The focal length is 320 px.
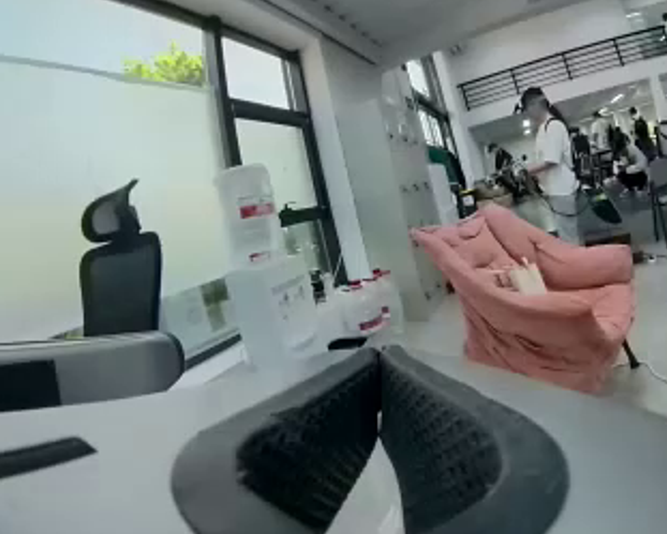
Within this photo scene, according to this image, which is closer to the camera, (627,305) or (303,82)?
(627,305)

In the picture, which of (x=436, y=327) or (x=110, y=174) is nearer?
(x=110, y=174)

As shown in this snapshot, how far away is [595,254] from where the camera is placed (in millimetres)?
1152

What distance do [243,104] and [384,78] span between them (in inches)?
94.97

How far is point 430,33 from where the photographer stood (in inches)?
118.02

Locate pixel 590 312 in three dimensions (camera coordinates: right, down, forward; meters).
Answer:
(0.733, 0.166, 0.785)

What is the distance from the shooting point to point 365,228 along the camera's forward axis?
2797 mm

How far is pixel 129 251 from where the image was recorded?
0.966m

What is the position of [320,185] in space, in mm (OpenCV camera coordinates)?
(-127, -733, 2891)

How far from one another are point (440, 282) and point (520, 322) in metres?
2.102

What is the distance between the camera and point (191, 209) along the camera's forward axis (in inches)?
78.11

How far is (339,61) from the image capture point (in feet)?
9.316

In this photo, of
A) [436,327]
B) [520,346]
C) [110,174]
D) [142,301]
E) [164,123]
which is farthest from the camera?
[436,327]

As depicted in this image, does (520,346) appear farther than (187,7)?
No

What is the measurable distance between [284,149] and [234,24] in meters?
1.121

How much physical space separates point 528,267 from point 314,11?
9.043 ft

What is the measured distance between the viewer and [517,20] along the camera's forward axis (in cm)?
254.2

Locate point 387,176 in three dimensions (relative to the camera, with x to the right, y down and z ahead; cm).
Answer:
(43.5, -73.1, 255.1)

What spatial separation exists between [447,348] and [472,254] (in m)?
1.089

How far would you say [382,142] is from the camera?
2.482m

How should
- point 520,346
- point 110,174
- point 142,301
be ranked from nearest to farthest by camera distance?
point 142,301 < point 520,346 < point 110,174

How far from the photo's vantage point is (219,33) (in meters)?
2.004

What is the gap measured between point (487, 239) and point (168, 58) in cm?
227.6
